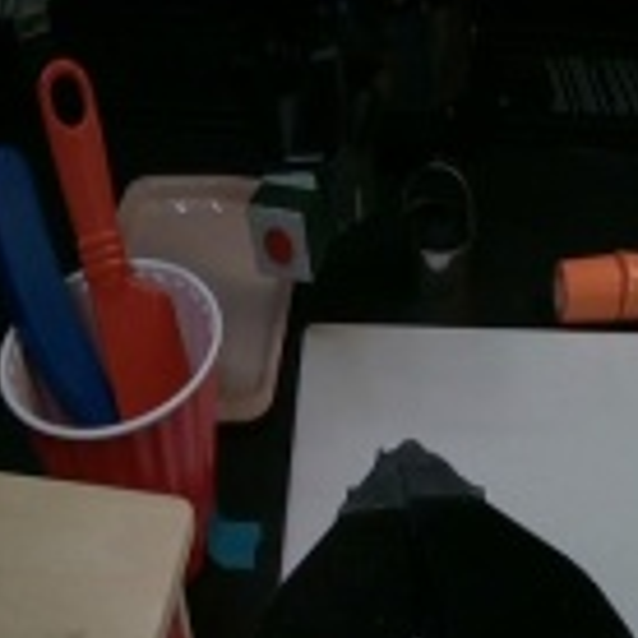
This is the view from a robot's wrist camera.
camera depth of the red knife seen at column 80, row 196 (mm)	336
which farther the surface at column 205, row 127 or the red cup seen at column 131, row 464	surface at column 205, row 127
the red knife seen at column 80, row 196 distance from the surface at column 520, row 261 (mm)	327
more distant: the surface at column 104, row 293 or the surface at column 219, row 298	surface at column 219, row 298
